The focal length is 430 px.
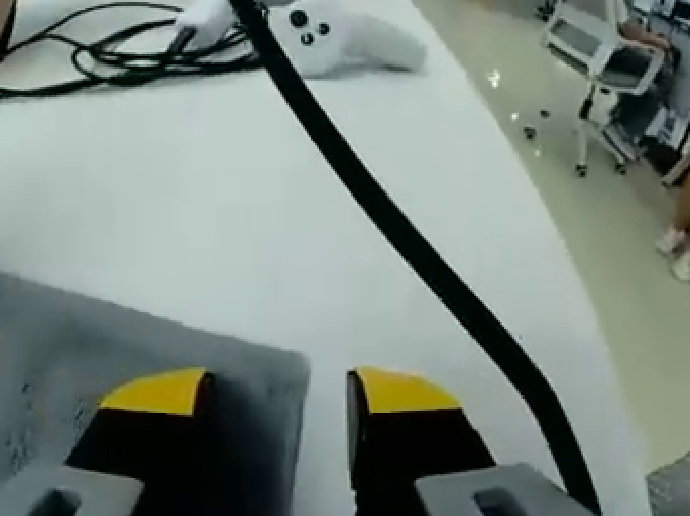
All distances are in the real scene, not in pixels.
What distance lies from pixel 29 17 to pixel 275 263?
0.561 meters

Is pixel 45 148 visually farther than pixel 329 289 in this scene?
Yes

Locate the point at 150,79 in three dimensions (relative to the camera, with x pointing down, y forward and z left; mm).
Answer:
(-132, 279, 147)

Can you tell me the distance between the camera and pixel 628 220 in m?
1.671

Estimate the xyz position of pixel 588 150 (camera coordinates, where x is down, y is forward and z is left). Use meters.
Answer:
(-0.535, 2.081, -1.390)

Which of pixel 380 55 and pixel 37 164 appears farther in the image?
pixel 380 55

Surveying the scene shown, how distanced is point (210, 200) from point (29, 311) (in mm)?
101

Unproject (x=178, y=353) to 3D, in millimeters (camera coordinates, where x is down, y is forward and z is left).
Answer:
(35, 138, 56)

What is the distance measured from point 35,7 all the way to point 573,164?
2.233m

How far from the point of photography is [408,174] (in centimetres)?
23.6

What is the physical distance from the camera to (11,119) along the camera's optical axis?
0.221m

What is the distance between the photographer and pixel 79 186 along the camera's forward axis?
18.7cm

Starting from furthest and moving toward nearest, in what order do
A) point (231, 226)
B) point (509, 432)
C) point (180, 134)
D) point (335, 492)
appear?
1. point (180, 134)
2. point (231, 226)
3. point (509, 432)
4. point (335, 492)

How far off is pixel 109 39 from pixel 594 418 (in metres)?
0.466

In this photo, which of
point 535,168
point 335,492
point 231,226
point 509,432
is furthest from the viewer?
point 535,168

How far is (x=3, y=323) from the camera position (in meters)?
0.125

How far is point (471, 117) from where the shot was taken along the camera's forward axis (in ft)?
0.994

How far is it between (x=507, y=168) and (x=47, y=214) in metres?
0.265

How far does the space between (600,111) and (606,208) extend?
806 millimetres

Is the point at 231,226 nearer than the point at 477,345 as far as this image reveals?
No

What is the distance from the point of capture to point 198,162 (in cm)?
21.7

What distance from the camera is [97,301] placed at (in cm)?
14.4

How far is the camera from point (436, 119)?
292 millimetres
